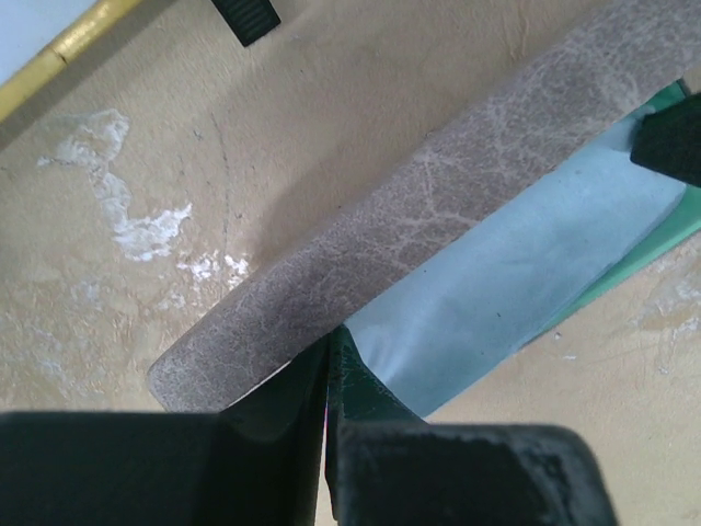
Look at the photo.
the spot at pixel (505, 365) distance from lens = 19 cm
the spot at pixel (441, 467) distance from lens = 3 cm
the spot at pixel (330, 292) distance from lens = 10 cm
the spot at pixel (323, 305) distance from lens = 10 cm
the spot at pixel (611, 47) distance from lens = 8 cm
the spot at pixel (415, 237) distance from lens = 9 cm
